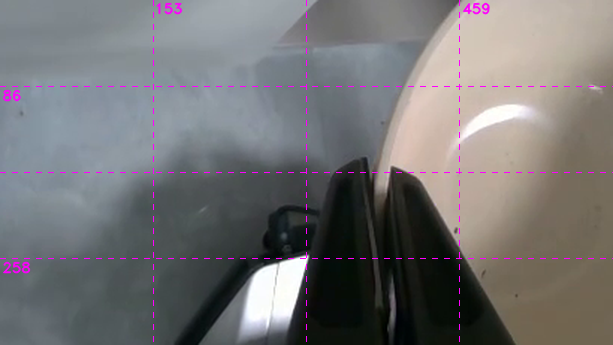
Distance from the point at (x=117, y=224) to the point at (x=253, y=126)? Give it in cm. 24.4
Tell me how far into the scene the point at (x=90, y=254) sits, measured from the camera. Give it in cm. 68.9
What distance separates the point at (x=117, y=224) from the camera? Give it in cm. 70.1
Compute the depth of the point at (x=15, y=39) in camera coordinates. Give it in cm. 37.9
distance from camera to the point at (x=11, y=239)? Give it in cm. 65.6
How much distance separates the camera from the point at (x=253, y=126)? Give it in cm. 76.5
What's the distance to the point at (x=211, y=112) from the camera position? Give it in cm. 74.3
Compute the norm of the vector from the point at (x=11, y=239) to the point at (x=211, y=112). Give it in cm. 31.6
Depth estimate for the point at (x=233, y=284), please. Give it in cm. 53.2
